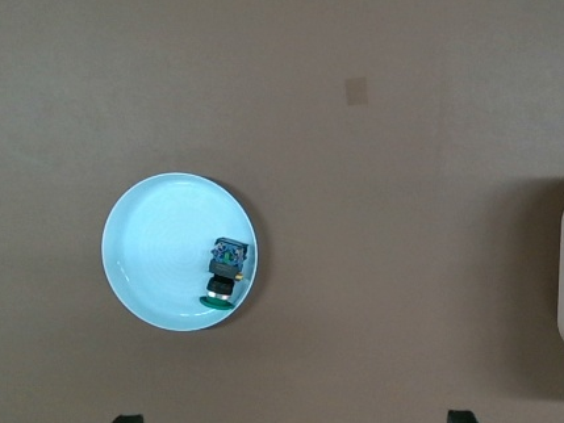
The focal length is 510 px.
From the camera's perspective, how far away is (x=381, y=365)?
0.584 meters

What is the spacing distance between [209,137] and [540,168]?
0.375m

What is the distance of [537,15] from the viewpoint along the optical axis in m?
0.527

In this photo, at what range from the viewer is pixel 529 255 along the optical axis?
546 mm

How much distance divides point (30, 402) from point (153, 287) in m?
0.227

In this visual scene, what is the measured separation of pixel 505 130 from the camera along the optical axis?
1.777ft

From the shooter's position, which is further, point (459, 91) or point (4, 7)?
point (4, 7)

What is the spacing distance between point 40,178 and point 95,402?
0.285 meters

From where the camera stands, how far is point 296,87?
57.9 centimetres

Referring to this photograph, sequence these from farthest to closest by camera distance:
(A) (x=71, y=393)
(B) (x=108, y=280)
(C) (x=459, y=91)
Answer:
(A) (x=71, y=393) > (B) (x=108, y=280) > (C) (x=459, y=91)

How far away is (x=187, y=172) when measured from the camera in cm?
60.3

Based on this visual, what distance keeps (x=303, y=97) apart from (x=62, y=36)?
292 mm

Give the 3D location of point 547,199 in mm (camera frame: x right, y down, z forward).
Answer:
(294, -14, 538)

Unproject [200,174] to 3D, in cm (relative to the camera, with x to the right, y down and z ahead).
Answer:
(-9.3, -4.3, 60.6)

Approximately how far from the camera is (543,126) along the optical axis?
0.534m

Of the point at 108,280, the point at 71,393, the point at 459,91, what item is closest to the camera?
the point at 459,91

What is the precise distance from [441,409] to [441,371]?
4.7 cm

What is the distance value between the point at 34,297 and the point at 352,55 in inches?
18.99

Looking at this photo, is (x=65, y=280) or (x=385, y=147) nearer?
(x=385, y=147)

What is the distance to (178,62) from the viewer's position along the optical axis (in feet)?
1.972

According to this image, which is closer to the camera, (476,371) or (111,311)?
(476,371)

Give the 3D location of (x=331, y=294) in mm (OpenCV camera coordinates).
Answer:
(59, 97, 589)

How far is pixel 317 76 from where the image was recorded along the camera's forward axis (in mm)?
574
